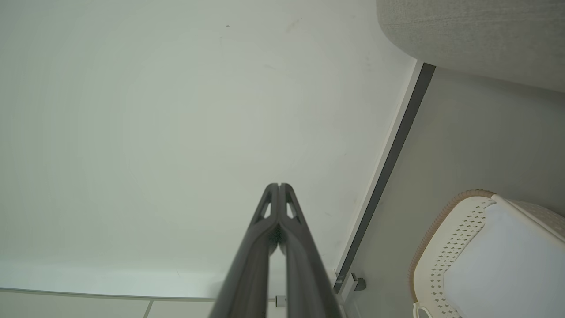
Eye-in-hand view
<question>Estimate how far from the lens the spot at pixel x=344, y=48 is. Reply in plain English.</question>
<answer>Roughly 0.576 m from the viewpoint.</answer>
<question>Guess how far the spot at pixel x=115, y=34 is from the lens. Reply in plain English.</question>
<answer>Roughly 0.519 m from the viewpoint.</answer>
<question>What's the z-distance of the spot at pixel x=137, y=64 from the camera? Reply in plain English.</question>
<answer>The depth is 0.560 m.</answer>
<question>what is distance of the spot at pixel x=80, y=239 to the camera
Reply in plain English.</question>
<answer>That's 0.874 m.</answer>
